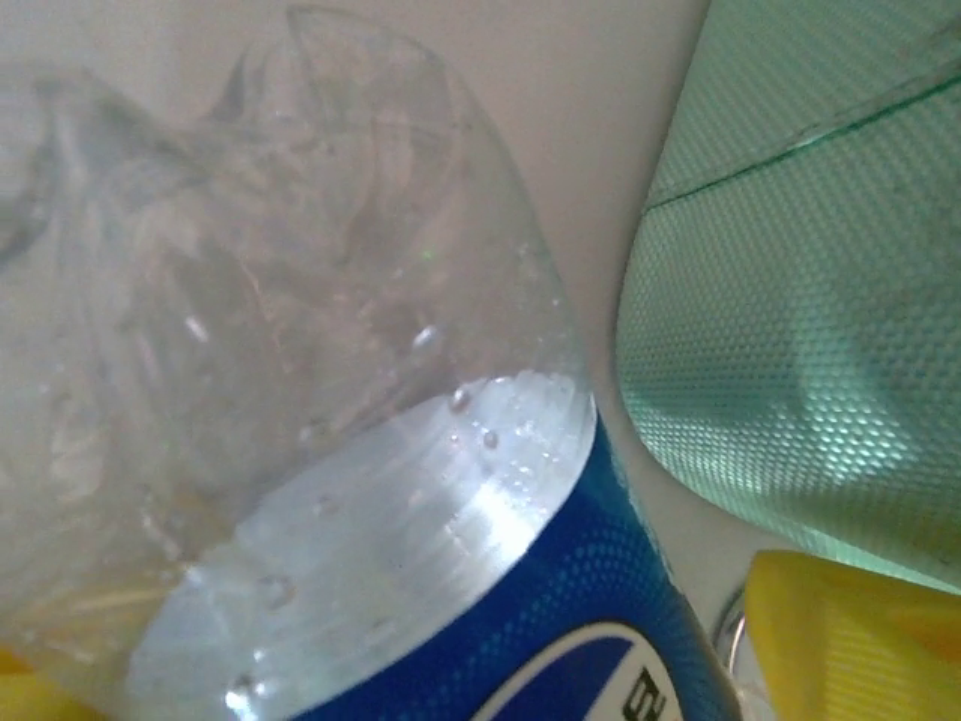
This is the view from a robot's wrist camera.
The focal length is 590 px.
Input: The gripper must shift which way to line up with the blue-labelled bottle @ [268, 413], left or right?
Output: left
